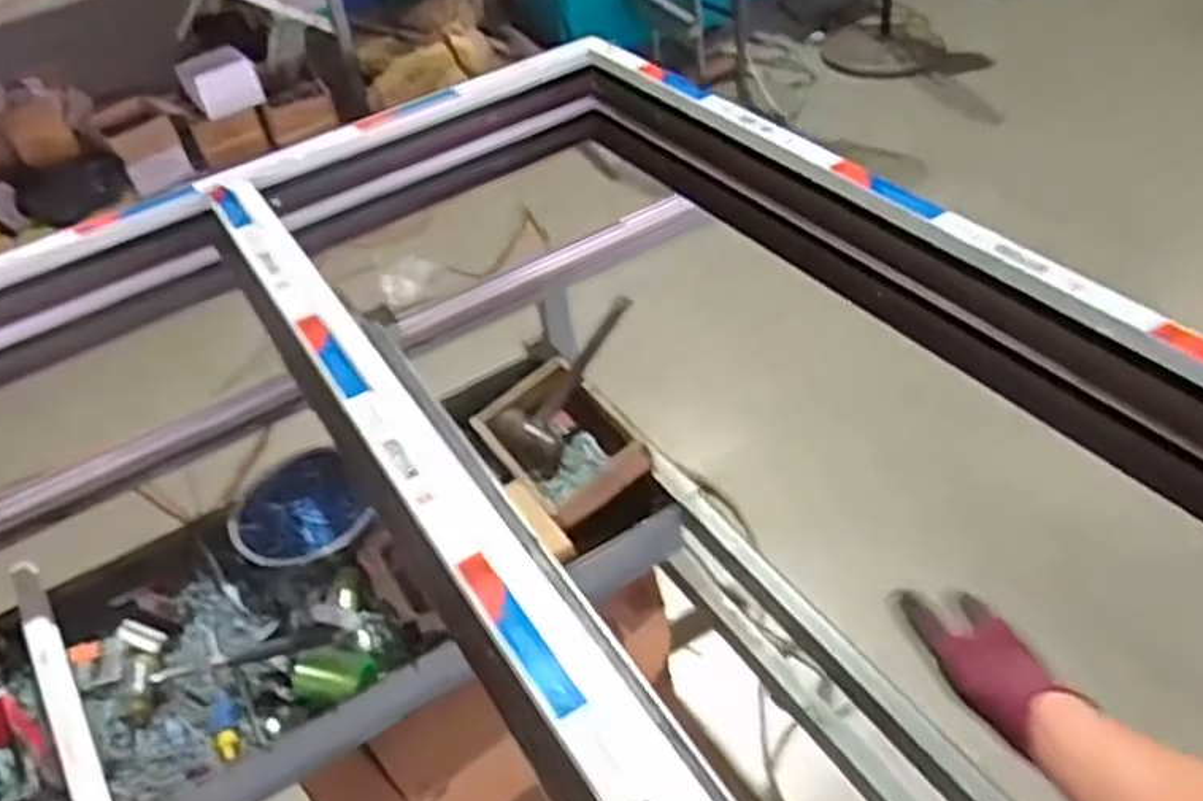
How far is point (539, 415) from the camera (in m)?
1.258
